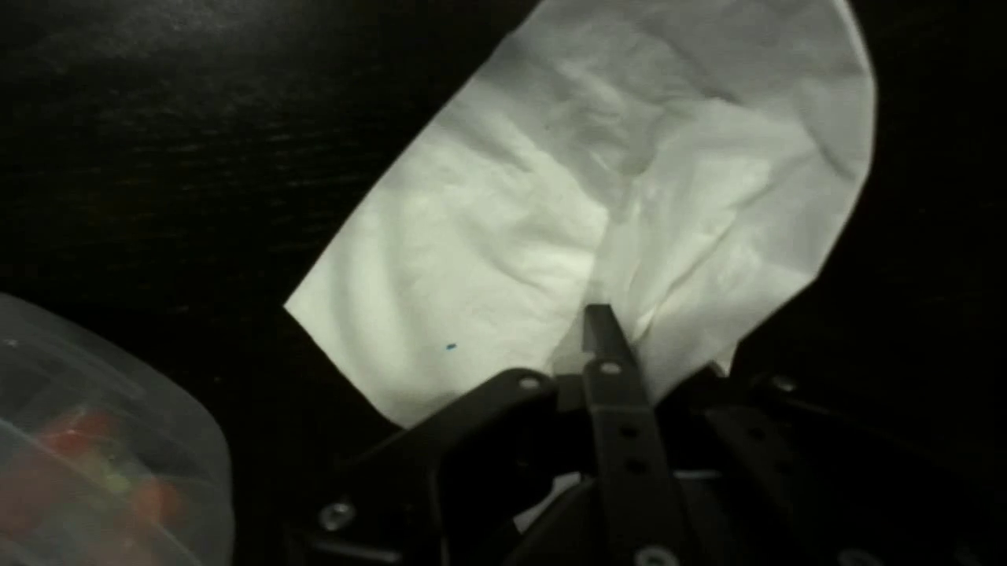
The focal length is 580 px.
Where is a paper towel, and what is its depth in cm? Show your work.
Location: (471, 228)
Edges: (477, 72), (744, 337)
Size in the image = sqrt((744 - 477)^2 + (337 - 72)^2) = 376 px
True size ≈ 9.5 cm
Distance from the camera = focal length * true size / size in the image = 580 * 9.5 / 376 = 14.7 cm
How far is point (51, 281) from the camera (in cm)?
16.3
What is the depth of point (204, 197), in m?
0.160
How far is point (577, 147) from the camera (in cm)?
15.1
